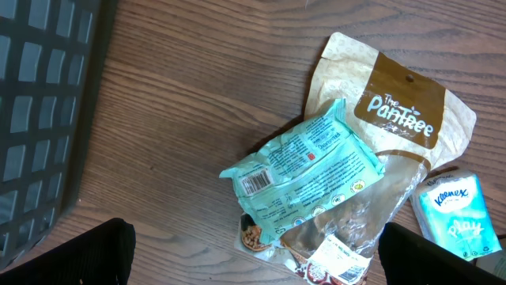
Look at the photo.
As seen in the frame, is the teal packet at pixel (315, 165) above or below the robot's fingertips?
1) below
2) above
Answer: 2
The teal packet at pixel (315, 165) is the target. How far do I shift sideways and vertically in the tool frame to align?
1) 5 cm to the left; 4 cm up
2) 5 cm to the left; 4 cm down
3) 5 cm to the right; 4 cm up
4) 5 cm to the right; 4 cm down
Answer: 4
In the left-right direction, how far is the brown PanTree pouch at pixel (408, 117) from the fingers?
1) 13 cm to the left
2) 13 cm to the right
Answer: 2
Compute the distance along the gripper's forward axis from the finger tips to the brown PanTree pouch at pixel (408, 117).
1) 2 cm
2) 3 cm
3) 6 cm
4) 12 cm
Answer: 4
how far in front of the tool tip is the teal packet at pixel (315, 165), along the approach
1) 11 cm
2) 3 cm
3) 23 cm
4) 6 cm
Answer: 1
